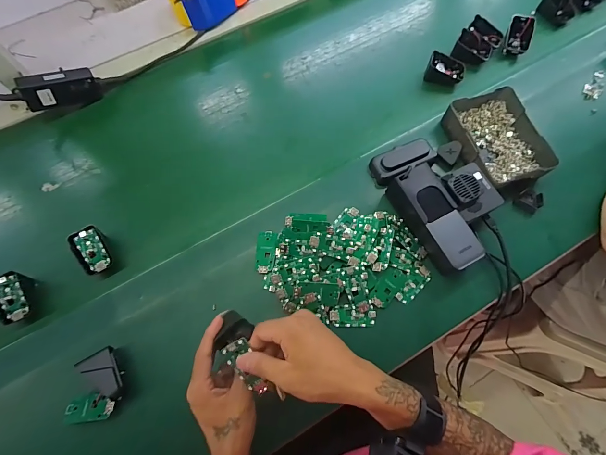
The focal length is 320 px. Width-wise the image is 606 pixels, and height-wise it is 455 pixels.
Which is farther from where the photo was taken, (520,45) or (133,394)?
(520,45)

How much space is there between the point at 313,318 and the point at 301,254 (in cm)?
13.9

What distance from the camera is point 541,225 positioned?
0.506 meters

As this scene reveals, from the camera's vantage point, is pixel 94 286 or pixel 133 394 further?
pixel 94 286

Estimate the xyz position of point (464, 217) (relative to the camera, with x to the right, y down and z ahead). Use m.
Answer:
(0.230, -0.015, 0.454)

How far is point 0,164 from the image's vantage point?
2.001 ft

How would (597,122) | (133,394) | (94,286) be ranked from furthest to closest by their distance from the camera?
(597,122), (94,286), (133,394)

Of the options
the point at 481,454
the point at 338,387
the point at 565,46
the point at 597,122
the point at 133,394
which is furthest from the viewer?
the point at 565,46

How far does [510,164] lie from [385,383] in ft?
1.358

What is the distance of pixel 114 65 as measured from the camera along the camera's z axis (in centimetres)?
61.3

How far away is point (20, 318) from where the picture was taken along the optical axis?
45.3cm

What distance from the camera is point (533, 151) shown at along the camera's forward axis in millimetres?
525

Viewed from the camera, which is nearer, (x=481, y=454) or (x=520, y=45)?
(x=481, y=454)

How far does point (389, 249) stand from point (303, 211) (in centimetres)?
15.0

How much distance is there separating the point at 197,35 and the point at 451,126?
54.0 centimetres

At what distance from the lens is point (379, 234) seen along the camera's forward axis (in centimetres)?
47.3

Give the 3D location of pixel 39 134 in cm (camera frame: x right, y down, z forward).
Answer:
(-54.0, -19.0, 65.6)

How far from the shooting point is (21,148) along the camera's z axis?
2.092ft

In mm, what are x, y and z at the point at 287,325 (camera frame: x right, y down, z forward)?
(-15, 97, 314)

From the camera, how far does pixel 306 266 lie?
1.498ft

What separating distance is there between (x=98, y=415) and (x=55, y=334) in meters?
0.141

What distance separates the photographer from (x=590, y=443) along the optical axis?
1002 mm

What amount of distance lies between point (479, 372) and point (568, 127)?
0.853 metres
